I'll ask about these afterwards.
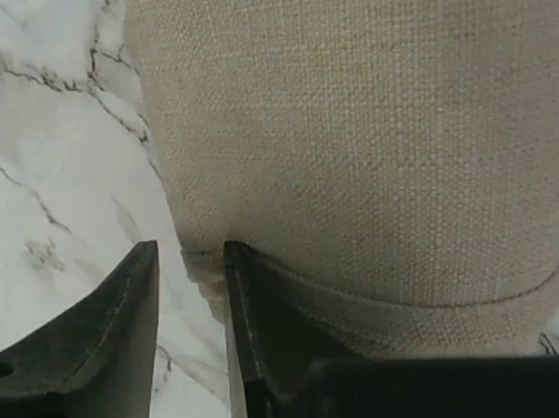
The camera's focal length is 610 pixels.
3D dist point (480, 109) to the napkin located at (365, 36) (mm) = 22
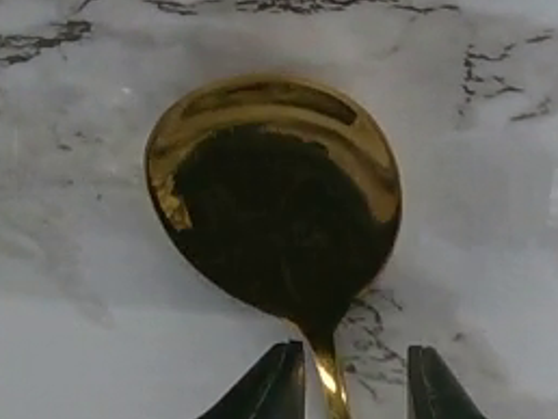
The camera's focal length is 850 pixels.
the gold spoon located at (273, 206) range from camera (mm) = 142
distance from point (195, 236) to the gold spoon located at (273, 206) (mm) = 15
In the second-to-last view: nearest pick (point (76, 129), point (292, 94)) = point (292, 94)
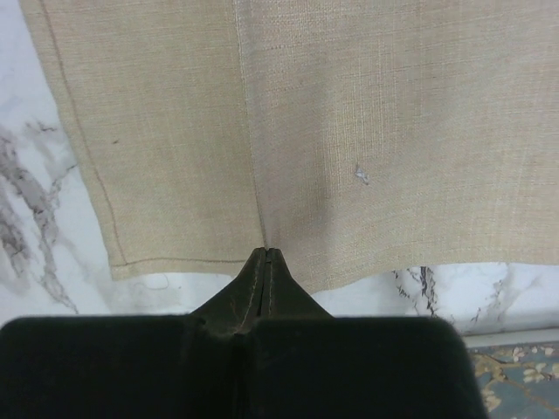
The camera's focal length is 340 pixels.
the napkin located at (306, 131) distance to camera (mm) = 172
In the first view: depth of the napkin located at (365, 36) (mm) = 96
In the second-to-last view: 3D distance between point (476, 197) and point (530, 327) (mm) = 31
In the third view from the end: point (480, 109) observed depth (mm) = 98
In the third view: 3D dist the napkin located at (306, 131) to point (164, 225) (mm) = 95
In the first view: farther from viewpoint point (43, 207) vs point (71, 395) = point (43, 207)
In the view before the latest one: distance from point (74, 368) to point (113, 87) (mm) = 59
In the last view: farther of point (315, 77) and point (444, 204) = point (444, 204)
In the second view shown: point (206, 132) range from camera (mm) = 139
